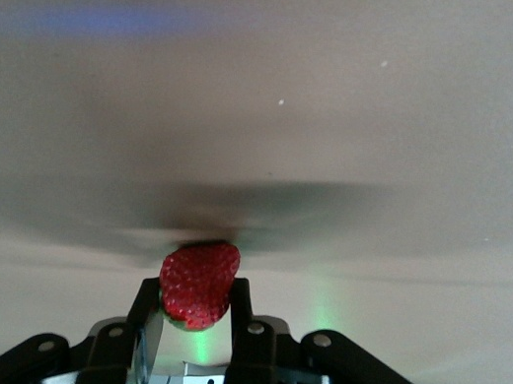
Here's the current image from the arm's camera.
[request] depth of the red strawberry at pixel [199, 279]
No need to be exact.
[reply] about 14 cm
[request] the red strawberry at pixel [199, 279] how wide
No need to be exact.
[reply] about 3 cm
